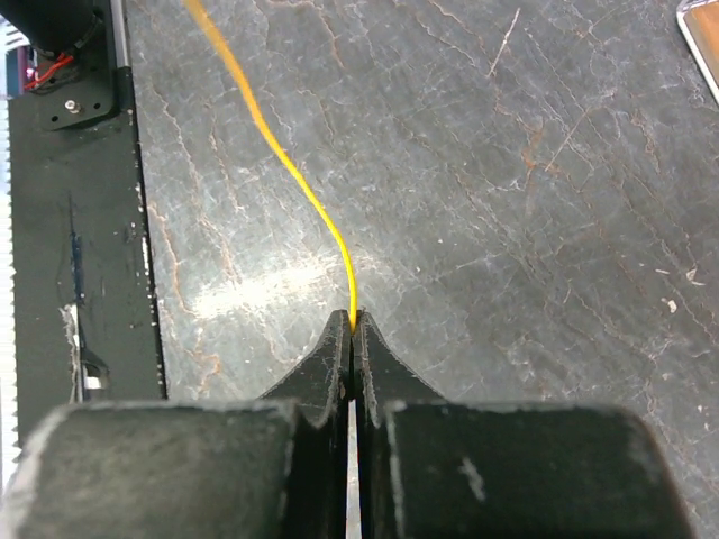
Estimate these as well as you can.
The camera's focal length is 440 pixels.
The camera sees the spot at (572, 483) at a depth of 0.030 m.
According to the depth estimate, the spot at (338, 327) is 0.128 m from the camera.
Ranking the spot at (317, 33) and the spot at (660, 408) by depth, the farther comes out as the spot at (317, 33).
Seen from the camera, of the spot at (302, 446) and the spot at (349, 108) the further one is the spot at (349, 108).
